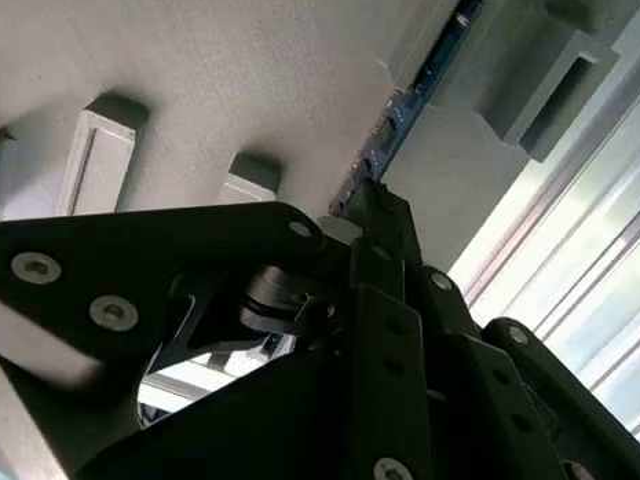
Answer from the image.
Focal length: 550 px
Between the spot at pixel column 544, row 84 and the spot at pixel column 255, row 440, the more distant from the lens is the spot at pixel column 544, row 84.
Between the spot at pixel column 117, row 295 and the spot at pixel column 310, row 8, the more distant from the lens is the spot at pixel column 310, row 8.
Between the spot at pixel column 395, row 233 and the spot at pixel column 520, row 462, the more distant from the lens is the spot at pixel column 395, row 233.
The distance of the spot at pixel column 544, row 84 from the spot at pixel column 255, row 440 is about 124 mm.
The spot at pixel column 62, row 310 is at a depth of 74 mm.
